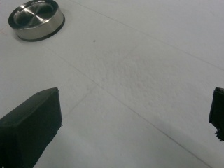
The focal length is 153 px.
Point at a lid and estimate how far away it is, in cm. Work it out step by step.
Pixel: (36, 20)
Endpoints: (13, 29), (60, 10)
Apparent size = √((60 - 13)² + (29 - 10)²) = 51 px
Actual size ≈ 6.6 cm
Depth = focal length · actual size / apparent size = 153 · 6.6 / 51 = 19.8 cm
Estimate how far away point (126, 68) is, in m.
0.172
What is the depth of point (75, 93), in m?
0.161
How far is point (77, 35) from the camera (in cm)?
20.9
